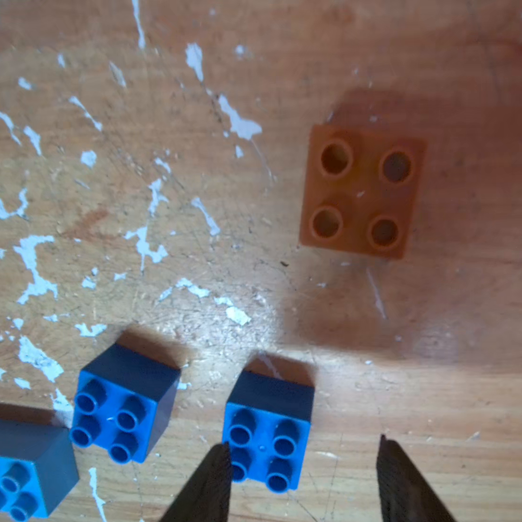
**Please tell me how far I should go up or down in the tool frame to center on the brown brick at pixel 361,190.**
For the arm to point straight at the brown brick at pixel 361,190, its up/down shift in the tool frame is 0.069m up.

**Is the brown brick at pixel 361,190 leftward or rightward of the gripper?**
Measured against the claw, the brown brick at pixel 361,190 lies right.

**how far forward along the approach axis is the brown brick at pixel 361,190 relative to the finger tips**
The forward offset of the brown brick at pixel 361,190 from the gripper's fingertips along the gripper's axis is 0.027m.

